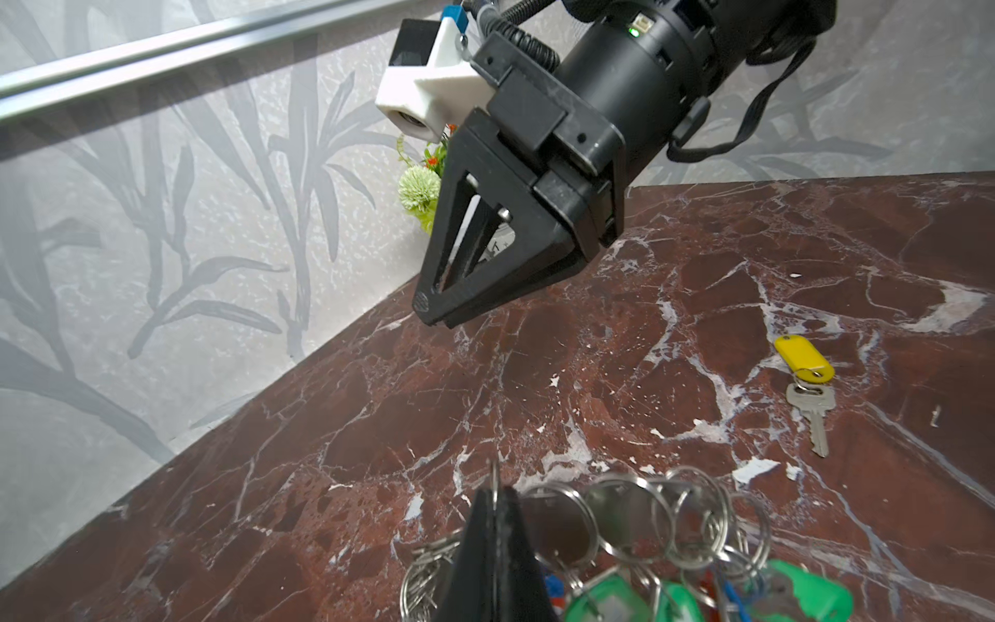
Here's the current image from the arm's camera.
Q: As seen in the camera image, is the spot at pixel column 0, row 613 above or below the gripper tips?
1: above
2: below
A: 2
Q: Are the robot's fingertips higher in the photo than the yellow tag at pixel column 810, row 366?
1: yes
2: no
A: 2
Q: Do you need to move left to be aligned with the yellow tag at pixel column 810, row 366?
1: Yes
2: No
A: 2
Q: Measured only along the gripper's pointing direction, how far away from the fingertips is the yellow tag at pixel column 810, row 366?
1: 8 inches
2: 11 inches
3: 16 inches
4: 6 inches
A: 4
